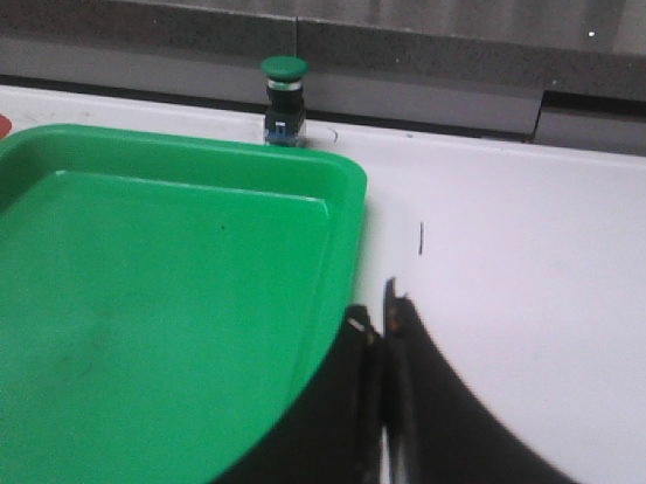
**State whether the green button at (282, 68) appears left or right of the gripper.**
Going by the photo, left.

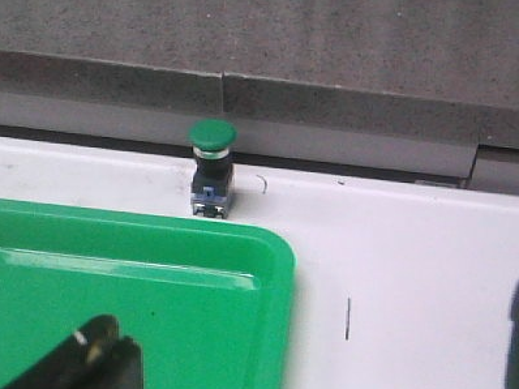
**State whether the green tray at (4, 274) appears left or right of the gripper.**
Going by the photo, left.

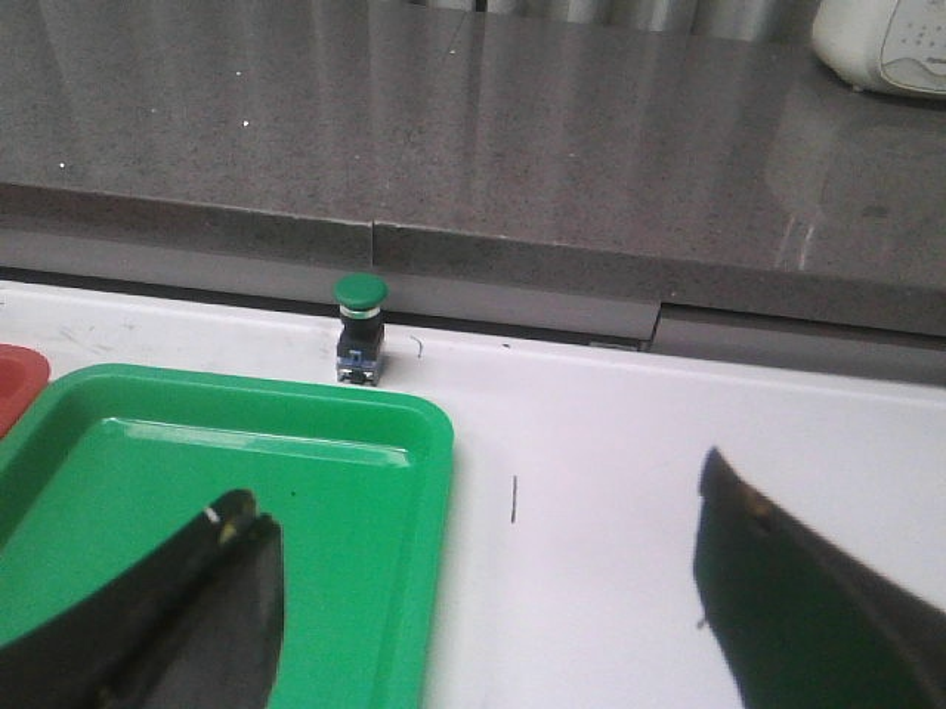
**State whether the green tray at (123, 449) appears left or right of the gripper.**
Going by the photo, left.

